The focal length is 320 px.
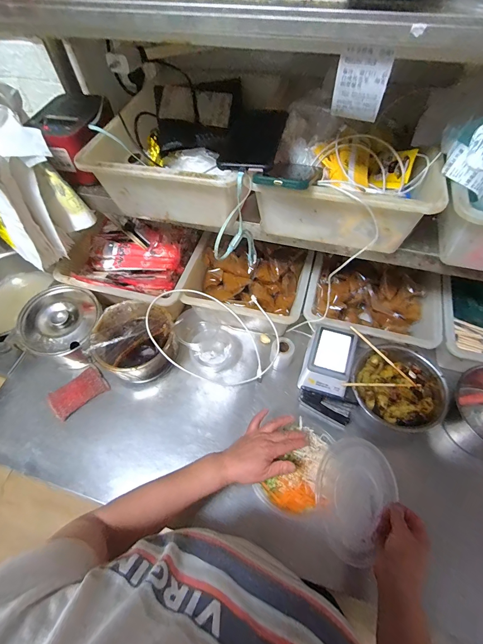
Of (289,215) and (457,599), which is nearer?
(289,215)

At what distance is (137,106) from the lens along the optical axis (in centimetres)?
61.7

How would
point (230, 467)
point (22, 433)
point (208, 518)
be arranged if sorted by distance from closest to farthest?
point (230, 467) → point (208, 518) → point (22, 433)

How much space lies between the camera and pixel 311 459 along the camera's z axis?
0.56 meters

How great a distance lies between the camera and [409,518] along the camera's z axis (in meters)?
0.50

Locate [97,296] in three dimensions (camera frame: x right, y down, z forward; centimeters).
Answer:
(-33.6, -6.0, 74.0)

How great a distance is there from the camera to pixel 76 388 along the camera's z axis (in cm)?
72.4

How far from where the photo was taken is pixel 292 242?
58.5 cm

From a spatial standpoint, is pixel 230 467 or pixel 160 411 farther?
pixel 160 411

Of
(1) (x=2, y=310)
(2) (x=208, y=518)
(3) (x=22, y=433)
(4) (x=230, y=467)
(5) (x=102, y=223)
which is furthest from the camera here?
(1) (x=2, y=310)

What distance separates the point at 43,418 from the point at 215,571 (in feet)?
1.83

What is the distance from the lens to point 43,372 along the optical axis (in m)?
0.74

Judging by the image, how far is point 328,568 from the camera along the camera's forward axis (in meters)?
0.62

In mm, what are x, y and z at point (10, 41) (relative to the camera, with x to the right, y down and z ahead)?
(-535, -650, 736)

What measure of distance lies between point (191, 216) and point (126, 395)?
431 millimetres

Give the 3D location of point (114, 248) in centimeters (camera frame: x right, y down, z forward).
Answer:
(-31.7, -18.4, 79.4)

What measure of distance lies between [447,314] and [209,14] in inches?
26.09

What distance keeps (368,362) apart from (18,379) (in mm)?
799

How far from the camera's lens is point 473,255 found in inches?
18.56

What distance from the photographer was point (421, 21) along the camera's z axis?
0.955 ft

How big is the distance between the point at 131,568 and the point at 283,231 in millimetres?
481

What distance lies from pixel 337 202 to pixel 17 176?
549 mm

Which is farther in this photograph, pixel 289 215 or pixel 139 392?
pixel 139 392
